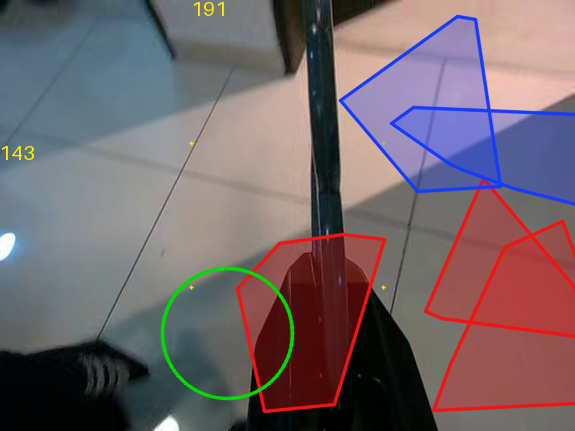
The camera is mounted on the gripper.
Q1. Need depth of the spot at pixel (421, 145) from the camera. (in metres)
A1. The estimated depth of the spot at pixel (421, 145) from the camera is 0.84 m.

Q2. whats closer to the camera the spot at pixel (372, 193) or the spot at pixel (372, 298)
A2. Weighing the spot at pixel (372, 193) against the spot at pixel (372, 298) for camera distance, the nearer is the spot at pixel (372, 298).

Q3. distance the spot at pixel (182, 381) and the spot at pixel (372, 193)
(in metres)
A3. The spot at pixel (182, 381) and the spot at pixel (372, 193) sit about 0.57 m from each other.

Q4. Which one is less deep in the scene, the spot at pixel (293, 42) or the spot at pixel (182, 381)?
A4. The nearer to the camera, of the spot at pixel (293, 42) and the spot at pixel (182, 381), is the spot at pixel (182, 381).

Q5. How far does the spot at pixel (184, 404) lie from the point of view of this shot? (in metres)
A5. The spot at pixel (184, 404) is at a depth of 0.74 m.

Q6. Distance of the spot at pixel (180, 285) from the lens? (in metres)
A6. The spot at pixel (180, 285) sits 0.80 m from the camera.

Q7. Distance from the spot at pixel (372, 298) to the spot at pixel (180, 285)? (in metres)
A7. The spot at pixel (180, 285) and the spot at pixel (372, 298) are 0.78 m apart.

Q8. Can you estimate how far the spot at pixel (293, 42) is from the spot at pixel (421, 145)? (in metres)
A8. From the spot at pixel (421, 145) to the spot at pixel (293, 42) it is 0.41 m.

